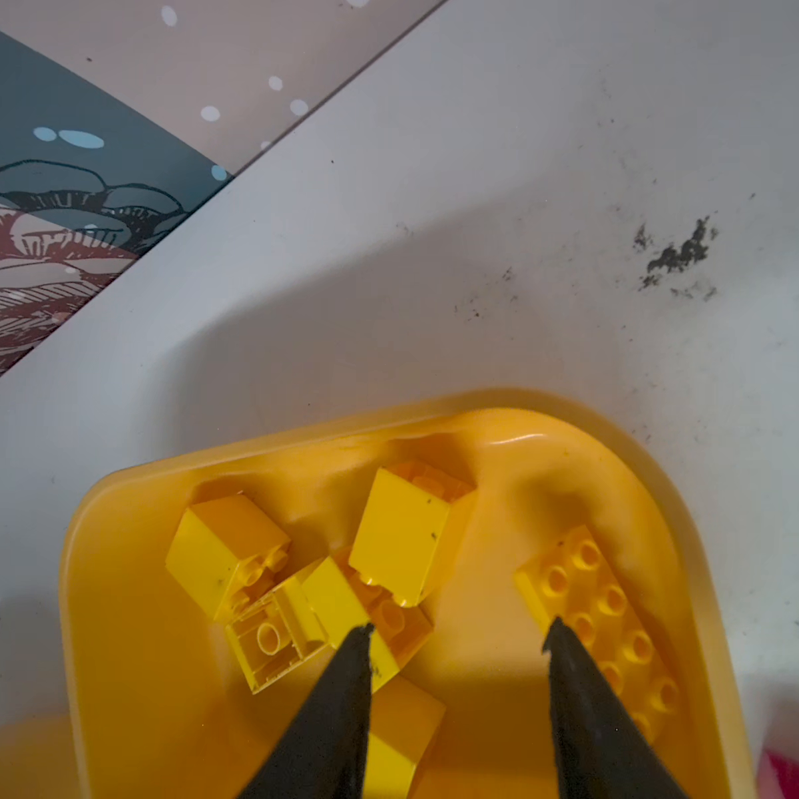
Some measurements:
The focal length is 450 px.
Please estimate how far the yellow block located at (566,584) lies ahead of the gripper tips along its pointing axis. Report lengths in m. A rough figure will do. 0.05 m
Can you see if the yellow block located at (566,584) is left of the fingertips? Nope
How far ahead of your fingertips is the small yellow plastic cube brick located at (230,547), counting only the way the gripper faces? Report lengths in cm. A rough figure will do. 9 cm
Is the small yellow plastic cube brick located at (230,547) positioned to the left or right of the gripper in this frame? Left
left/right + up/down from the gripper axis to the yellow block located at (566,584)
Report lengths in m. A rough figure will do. Right by 0.04 m, then down by 0.04 m
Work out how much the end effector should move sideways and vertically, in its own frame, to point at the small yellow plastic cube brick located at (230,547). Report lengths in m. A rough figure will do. Left by 0.10 m, then down by 0.06 m
